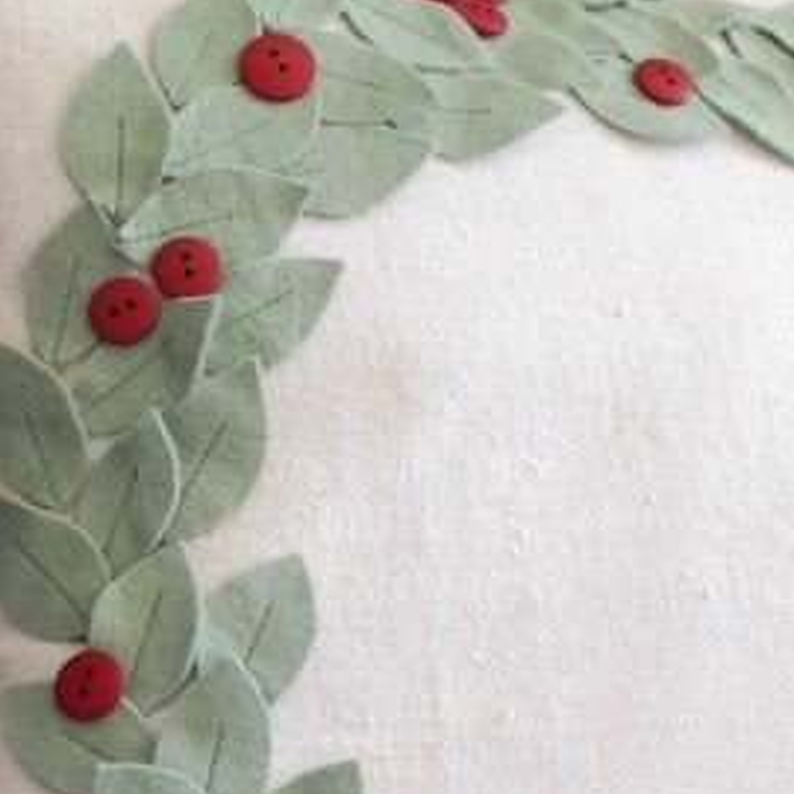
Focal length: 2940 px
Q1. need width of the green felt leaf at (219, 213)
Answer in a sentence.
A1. I'd say 3.5 cm.

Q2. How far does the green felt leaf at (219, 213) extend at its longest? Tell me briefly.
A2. Approximately 4.9 cm.

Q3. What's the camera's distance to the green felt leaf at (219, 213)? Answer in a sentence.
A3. It's 77.6 cm away.

